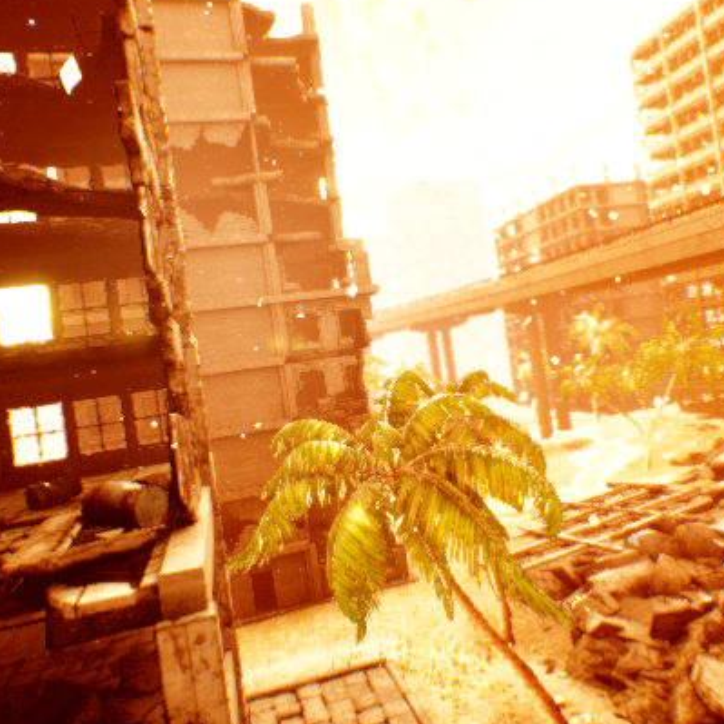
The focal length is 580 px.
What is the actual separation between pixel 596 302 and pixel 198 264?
63023 mm

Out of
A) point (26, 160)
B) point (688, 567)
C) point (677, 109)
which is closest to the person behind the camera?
point (26, 160)

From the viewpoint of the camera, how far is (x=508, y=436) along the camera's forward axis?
23.2 metres

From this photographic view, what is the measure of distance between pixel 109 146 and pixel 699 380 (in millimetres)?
65496

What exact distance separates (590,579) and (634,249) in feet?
109

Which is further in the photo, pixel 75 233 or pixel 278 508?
pixel 278 508

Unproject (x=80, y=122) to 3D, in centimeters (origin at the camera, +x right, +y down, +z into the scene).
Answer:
(-687, -587, 1421)

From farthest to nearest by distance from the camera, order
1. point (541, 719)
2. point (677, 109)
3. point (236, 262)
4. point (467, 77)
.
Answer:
point (677, 109) → point (236, 262) → point (541, 719) → point (467, 77)

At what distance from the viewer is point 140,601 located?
19.6 ft

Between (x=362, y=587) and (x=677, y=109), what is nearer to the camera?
(x=362, y=587)

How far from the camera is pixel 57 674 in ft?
35.9

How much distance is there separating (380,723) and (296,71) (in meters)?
29.4

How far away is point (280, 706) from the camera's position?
787 inches

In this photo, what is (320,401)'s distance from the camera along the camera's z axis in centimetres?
2986

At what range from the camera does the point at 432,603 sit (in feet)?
91.4

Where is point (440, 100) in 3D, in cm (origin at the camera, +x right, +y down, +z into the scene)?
(89, -297, 651)

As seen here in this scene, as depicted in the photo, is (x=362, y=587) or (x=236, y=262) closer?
(x=362, y=587)

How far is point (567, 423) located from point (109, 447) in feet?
197

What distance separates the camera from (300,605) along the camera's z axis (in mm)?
29308

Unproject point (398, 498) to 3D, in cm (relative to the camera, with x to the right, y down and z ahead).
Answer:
(92, 340, 1465)

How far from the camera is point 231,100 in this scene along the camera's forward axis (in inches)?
1154

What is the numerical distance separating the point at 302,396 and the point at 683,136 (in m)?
50.7

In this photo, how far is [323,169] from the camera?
35397 millimetres
